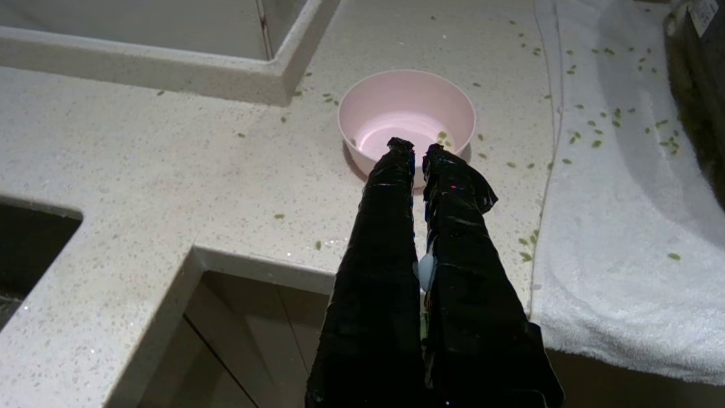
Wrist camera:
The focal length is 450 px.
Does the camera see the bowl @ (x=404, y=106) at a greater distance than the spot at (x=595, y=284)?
yes
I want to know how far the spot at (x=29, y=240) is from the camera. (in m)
about 0.458 meters
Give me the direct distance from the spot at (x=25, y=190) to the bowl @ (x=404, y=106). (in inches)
about 14.3 inches
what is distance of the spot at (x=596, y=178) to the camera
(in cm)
about 41.0 centimeters
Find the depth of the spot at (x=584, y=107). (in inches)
about 18.5 inches
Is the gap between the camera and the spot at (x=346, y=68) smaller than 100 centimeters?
yes
